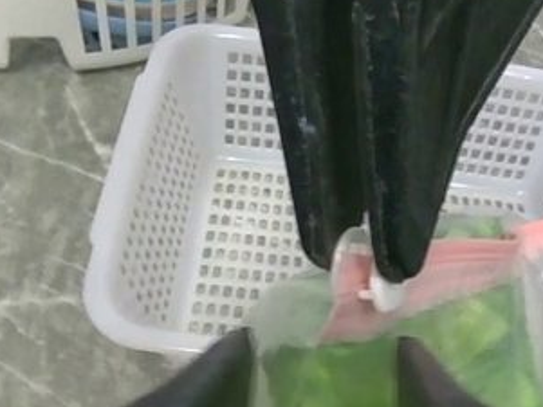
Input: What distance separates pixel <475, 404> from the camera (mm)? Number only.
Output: 99
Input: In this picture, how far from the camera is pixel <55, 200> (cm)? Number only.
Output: 55.3
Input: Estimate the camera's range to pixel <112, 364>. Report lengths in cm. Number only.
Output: 46.9
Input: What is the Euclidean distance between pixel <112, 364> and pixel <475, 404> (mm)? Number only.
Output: 400
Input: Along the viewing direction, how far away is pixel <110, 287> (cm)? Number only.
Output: 38.6
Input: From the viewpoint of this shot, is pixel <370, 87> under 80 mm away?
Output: No.
